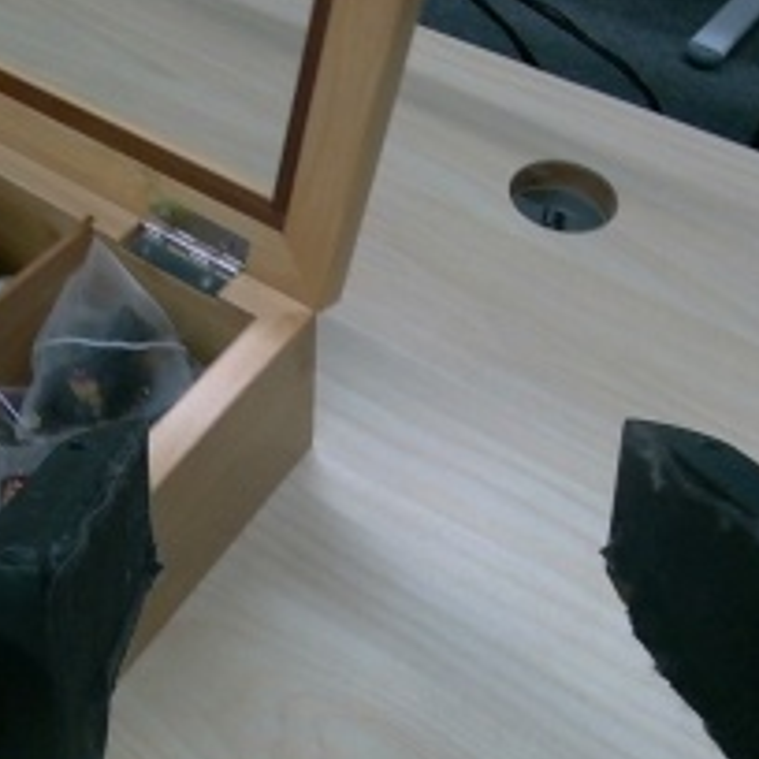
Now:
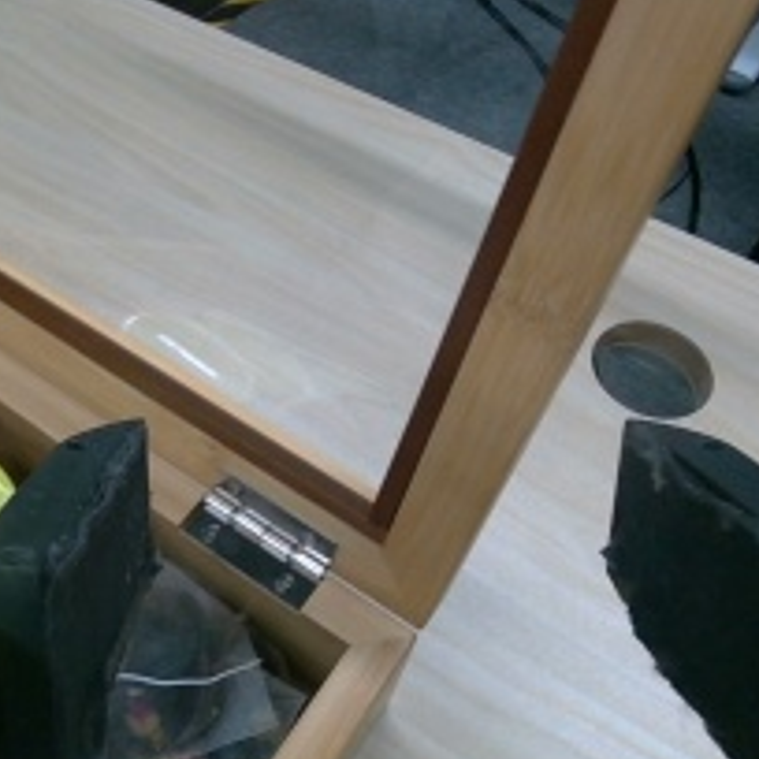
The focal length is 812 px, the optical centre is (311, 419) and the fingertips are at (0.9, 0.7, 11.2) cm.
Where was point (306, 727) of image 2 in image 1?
[216, 369]
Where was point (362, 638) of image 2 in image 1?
[267, 312]
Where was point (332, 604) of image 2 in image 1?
[244, 292]
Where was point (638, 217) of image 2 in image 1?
out of view
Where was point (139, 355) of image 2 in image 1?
[85, 108]
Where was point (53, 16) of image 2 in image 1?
out of view
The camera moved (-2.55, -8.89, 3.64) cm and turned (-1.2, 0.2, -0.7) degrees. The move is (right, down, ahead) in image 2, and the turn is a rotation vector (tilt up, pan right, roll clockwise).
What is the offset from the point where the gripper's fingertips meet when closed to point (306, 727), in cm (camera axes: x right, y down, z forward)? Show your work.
In image 1: (216, 369)
Lens distortion: small
Corrected for the turn = (216, 369) rotated by (1.2, -0.2, 0.7) degrees = (214, 351)
Shift in y = 351 − 727 = -376 px
Pixels from centre = 351 − 419 = -68 px
Depth = (focal length × move down − pixels from centre × move ahead) / shift = (812 × (-8.89) − (-68) × 3.64) / (-376) = (-7218.68 − (-247.52)) / (-376) = -6971.16 / (-376) = 18.5 cm
Right of the camera = (x − centre x) × depth / focal length = (306 − 311) × 18.5 / 812 = -0.1 cm
Down from the camera = (y − centre y) × depth / focal length = (727 − 419) × 18.5 / 812 = 7.0 cm
From the fingertips = (right, down, depth) − fingertips = (-0.1, 7.0, 18.5) − (0.9, 0.7, 11.2) = (-1.0, 6.3, 7.3) cm
Would closing now pinch that exact spot? no
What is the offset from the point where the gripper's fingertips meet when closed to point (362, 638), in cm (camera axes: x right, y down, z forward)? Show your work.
In image 1: (267, 312)
Lens distortion: small
Corrected for the turn = (267, 312) rotated by (1.2, -0.2, 0.7) degrees = (265, 294)
Shift in y = 294 − 638 = -344 px
Pixels from centre = 294 − 419 = -125 px
Depth = (focal length × move down − pixels from centre × move ahead) / shift = (812 × (-8.89) − (-125) × 3.64) / (-344) = (-7218.68 − (-455)) / (-344) = -6763.68 / (-344) = 19.7 cm
Right of the camera = (x − centre x) × depth / focal length = (362 − 311) × 19.7 / 812 = 1.2 cm
Down from the camera = (y − centre y) × depth / focal length = (638 − 419) × 19.7 / 812 = 5.3 cm
From the fingertips = (right, down, depth) − fingertips = (1.2, 5.3, 19.7) − (0.9, 0.7, 11.2) = (0.3, 4.6, 8.5) cm
Would closing now pinch that exact spot? no
